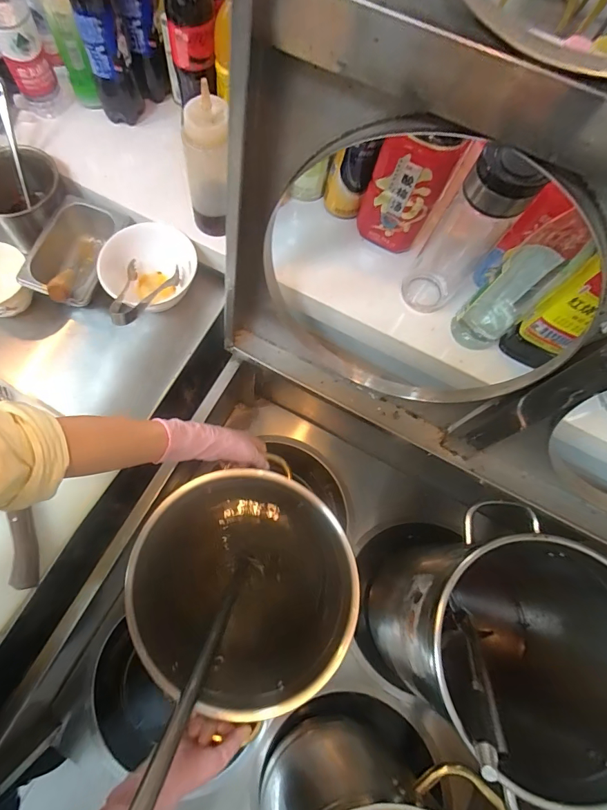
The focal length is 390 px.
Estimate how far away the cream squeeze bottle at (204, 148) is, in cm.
51.0
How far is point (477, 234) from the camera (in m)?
0.435
